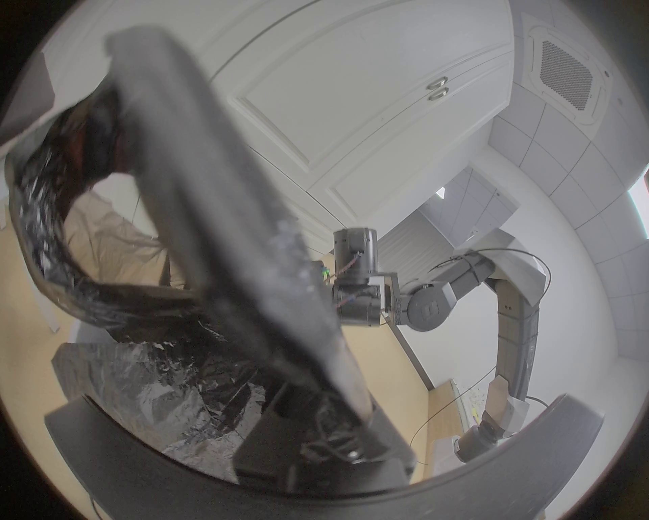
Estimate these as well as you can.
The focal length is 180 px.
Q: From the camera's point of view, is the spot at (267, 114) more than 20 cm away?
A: Yes.
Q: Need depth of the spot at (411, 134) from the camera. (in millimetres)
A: 521 mm.
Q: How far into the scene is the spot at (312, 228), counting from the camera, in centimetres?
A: 70.5 cm.
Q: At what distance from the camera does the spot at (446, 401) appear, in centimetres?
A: 122.8 cm.
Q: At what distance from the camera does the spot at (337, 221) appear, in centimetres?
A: 75.2 cm.
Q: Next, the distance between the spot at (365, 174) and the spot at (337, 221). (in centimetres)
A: 22.9 cm.
